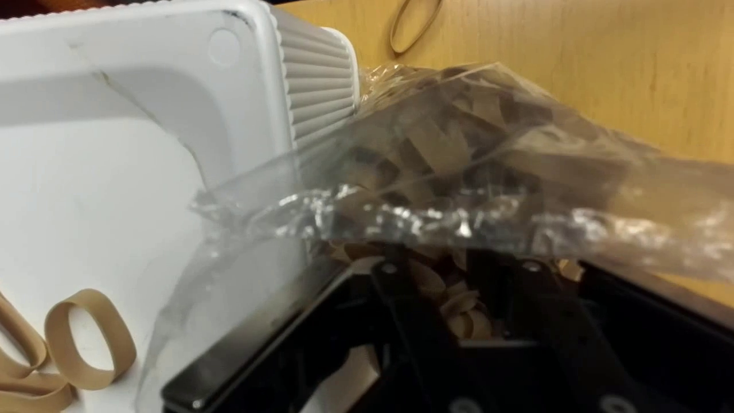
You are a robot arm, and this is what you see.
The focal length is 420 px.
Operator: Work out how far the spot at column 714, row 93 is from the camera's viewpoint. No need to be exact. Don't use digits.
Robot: twenty-eight centimetres
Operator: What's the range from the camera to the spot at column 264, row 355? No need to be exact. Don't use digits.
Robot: nine centimetres
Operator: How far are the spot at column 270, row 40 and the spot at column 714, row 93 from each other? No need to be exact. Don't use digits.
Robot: thirty centimetres
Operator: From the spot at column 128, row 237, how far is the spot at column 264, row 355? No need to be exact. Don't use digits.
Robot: fourteen centimetres
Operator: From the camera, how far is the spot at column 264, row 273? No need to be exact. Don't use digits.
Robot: nineteen centimetres
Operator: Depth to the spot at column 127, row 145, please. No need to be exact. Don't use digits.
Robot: eighteen centimetres
